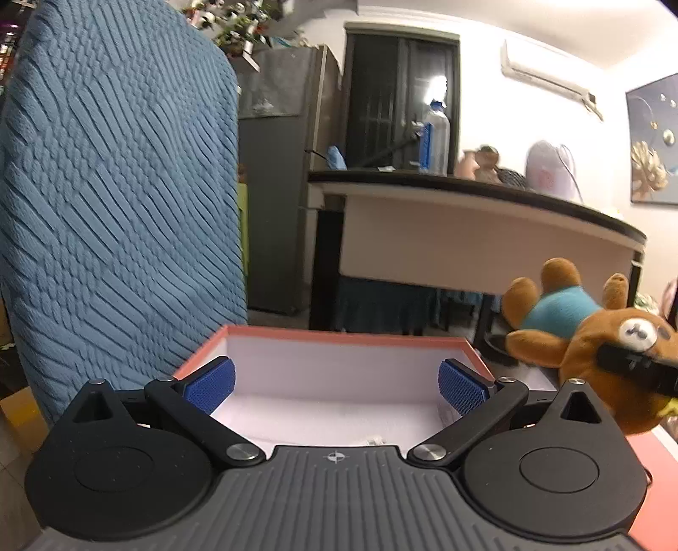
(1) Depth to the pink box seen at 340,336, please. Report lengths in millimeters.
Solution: Approx. 410 millimeters
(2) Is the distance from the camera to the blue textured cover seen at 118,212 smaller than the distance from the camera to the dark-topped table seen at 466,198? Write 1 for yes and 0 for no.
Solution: 1
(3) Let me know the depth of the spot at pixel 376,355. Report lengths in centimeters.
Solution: Approx. 40.6 centimeters
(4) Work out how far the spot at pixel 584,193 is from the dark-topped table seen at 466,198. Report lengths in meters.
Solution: Approx. 2.465 meters
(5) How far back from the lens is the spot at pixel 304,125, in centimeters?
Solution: Approx. 164.8 centimeters
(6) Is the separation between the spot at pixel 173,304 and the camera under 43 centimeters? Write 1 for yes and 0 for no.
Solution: 1
